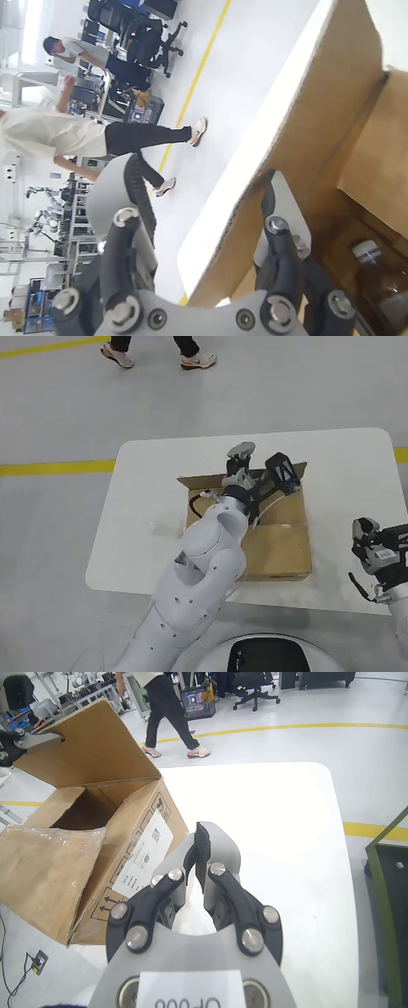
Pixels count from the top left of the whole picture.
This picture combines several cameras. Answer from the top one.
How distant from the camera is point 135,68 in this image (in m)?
3.16

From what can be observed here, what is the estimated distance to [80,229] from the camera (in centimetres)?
421.9

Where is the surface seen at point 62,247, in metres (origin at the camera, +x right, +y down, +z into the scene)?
(-3.006, 1.705, 4.228)

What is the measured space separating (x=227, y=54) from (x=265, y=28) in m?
0.39

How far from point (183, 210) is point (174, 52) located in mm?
2027

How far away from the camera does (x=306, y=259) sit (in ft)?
0.28

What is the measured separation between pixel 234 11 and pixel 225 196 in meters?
1.83

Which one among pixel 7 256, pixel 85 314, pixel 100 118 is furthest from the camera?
pixel 7 256

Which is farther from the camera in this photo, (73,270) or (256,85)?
(73,270)

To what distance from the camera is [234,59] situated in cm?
162.6

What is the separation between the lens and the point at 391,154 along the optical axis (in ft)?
0.56

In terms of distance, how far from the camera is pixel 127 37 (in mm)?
2239

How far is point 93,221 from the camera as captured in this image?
0.316 feet

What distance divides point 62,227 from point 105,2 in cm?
410.1

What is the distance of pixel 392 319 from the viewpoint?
0.679 feet

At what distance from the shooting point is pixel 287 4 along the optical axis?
1257 mm

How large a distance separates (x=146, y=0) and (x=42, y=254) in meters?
5.32

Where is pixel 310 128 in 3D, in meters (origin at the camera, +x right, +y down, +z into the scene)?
(0.070, -0.026, 0.134)

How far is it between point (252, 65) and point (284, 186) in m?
1.54

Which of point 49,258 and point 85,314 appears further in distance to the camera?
point 49,258

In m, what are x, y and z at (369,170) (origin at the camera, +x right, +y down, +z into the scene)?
(0.155, 0.002, 0.188)

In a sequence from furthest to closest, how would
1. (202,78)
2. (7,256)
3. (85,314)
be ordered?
1. (7,256)
2. (202,78)
3. (85,314)

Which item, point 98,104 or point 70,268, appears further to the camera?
point 70,268
